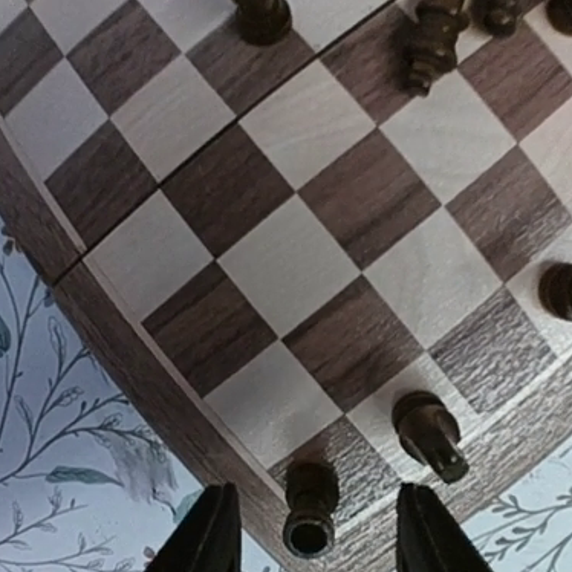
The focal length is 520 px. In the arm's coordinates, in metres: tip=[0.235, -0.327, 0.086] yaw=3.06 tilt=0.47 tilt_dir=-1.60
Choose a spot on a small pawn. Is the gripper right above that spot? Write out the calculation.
Small pawn: pixel (571, 9)
Where the gripper would land: (324, 421)
Error right in the picture ≈ 0.076 m
Error up in the picture ≈ 0.124 m
Picture right, in the arm's axes = (cos(yaw), sin(yaw)) = (cos(3.06), sin(3.06)) = (-0.997, 0.082)
Picture up, in the arm's axes = (-sin(yaw), cos(yaw)) = (-0.082, -0.997)
Move = error right · picture right + error up · picture up = 0.076 · (-0.997, 0.082) + 0.124 · (-0.082, -0.997) = (-0.086, -0.117) m
New position = tip + move = (0.235, -0.327) + (-0.086, -0.117) = (0.149, -0.444) m
Distance to move = √((-0.086)² + (-0.117)²) = 0.145 m
Lined up (within 0.02 m)? 0.145 ≥ 0.02, so no
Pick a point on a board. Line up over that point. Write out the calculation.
Board: pixel (285, 243)
Where the gripper would land: (324, 421)
Error right in the picture ≈ -0.011 m
Error up in the picture ≈ 0.052 m
Picture right, in the arm's axes = (cos(yaw), sin(yaw)) = (cos(3.06), sin(3.06)) = (-0.997, 0.082)
Picture up, in the arm's axes = (-sin(yaw), cos(yaw)) = (-0.082, -0.997)
Move = error right · picture right + error up · picture up = -0.011 · (-0.997, 0.082) + 0.052 · (-0.082, -0.997) = (0.007, -0.053) m
New position = tip + move = (0.235, -0.327) + (0.007, -0.053) = (0.242, -0.380) m
Distance to move = √(0.007² + (-0.053)²) = 0.053 m
Lined up to begin with (within 0.02 m)? 0.053 ≥ 0.02, so no
